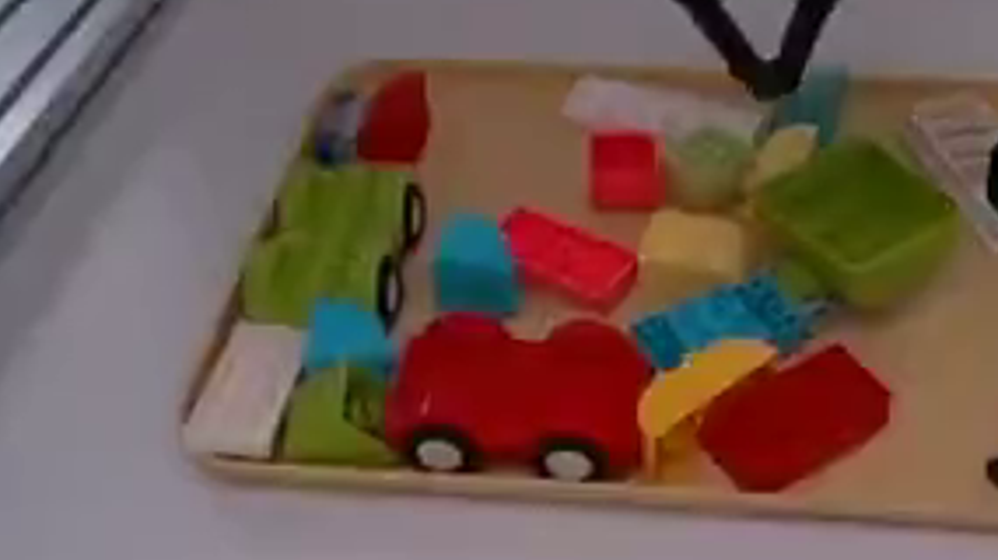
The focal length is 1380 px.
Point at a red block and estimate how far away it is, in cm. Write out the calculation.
Position in the image: (803, 414)
Edges: (715, 462), (871, 375)
Apparent span = sqrt((871 - 715)^2 + (462 - 375)^2) = 179 px
True span ≈ 6.8 cm
Depth = focal length * true span / apparent span = 1380 * 6.8 / 179 = 52.4 cm
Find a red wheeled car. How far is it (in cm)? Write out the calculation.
Position in the image: (477, 397)
Edges: (395, 386), (636, 405)
Apparent span = sqrt((636 - 395)^2 + (405 - 386)^2) = 242 px
True span ≈ 8.9 cm
Depth = focal length * true span / apparent span = 1380 * 8.9 / 242 = 50.8 cm
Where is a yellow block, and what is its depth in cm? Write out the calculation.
Position in the image: (681, 239)
Edges: (646, 234), (742, 255)
Apparent span = sqrt((742 - 646)^2 + (255 - 234)^2) = 98 px
True span ≈ 4.2 cm
Depth = focal length * true span / apparent span = 1380 * 4.2 / 98 = 59.1 cm
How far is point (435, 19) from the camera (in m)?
0.765
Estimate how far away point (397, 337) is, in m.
0.563
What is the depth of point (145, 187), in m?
0.651
